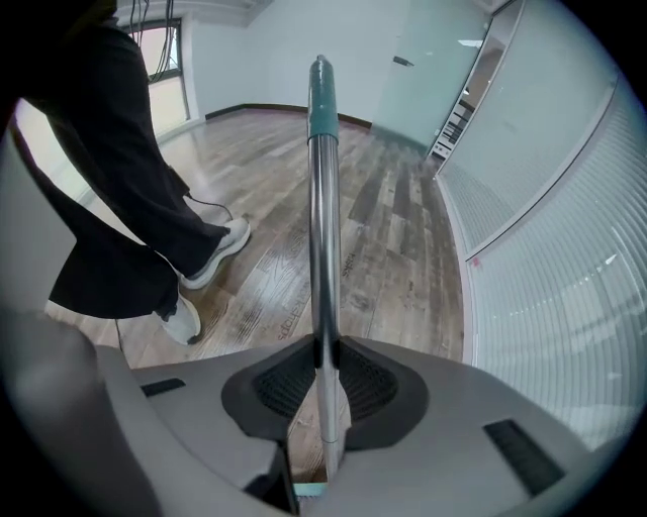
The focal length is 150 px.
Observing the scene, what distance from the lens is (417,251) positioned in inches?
23.42

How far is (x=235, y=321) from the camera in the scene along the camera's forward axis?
0.354 meters

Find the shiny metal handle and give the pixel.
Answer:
(320,221)

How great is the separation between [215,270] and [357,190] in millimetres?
729

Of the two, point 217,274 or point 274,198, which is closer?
point 217,274

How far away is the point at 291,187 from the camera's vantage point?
0.679 metres

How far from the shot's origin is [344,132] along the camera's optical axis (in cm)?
136.0

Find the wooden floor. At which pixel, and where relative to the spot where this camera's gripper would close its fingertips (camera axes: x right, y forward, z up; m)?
[395, 232], offset (0.311, 0.525, 0.173)

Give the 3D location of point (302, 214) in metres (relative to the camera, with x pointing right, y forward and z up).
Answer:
(-0.095, 0.592, 0.183)

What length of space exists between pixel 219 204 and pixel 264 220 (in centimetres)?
24.1

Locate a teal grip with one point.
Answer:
[320, 96]

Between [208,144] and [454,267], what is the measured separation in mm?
1866

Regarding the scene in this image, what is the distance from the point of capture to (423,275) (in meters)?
0.536

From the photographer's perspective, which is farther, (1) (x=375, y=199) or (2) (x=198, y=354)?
(1) (x=375, y=199)

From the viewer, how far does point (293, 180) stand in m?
0.714

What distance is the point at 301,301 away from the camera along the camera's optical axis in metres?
0.418

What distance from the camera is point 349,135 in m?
1.325

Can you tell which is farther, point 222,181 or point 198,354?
point 222,181

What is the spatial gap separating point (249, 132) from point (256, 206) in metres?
1.144

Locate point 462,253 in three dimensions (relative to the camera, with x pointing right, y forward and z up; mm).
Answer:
(680, 615, 31)
